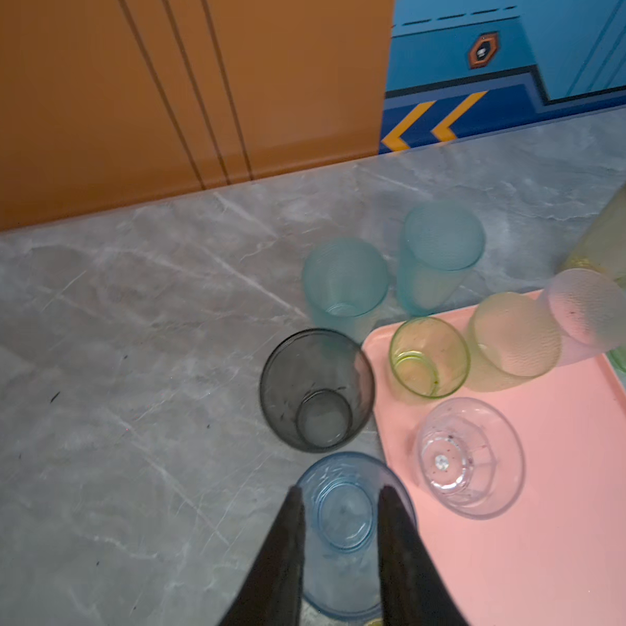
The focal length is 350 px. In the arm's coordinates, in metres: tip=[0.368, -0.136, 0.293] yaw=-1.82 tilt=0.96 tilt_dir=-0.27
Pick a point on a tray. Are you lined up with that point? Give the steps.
Tray: at (596, 553)
Spot straight below the gripper: (337, 505)
Error right in the picture ~ 0.242 m
Error up in the picture ~ -0.038 m
Picture right, in the arm's axes = (cos(yaw), sin(yaw)) = (cos(-1.82), sin(-1.82)) = (-0.247, -0.969)
Picture up, in the arm's axes = (-sin(yaw), cos(yaw)) = (0.969, -0.247)
Move = error right * picture right + error up * picture up = 0.242 * (-0.247, -0.969) + (-0.038) * (0.969, -0.247) = (-0.097, -0.225) m
New position = tip + move = (0.368, -0.136) + (-0.097, -0.225) = (0.271, -0.361) m
Length of the move = sqrt((-0.097)**2 + (-0.225)**2) = 0.245 m
Lined up (within 0.02 m)? 0.245 >= 0.02, so no
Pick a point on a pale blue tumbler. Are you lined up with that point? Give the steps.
Pale blue tumbler: at (443, 240)
Spot straight below the gripper: (337, 505)
Error right in the picture ~ 0.099 m
Error up in the picture ~ 0.208 m
Picture right, in the arm's axes = (cos(yaw), sin(yaw)) = (cos(-1.82), sin(-1.82)) = (-0.247, -0.969)
Picture up, in the arm's axes = (-sin(yaw), cos(yaw)) = (0.969, -0.247)
Move = error right * picture right + error up * picture up = 0.099 * (-0.247, -0.969) + 0.208 * (0.969, -0.247) = (0.177, -0.147) m
New position = tip + move = (0.368, -0.136) + (0.177, -0.147) = (0.545, -0.283) m
Length of the move = sqrt(0.177**2 + (-0.147)**2) = 0.230 m
Lined up (within 0.02 m)? 0.230 >= 0.02, so no
